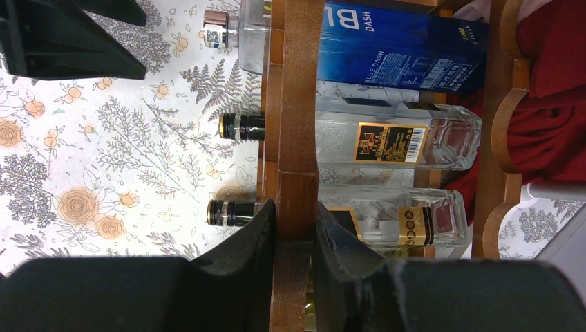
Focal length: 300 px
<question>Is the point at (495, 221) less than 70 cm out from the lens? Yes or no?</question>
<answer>Yes.</answer>
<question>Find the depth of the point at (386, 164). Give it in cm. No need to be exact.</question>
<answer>32 cm.</answer>
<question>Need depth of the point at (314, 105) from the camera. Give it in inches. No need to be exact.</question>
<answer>5 in.</answer>
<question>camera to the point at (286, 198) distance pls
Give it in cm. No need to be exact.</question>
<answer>12 cm.</answer>
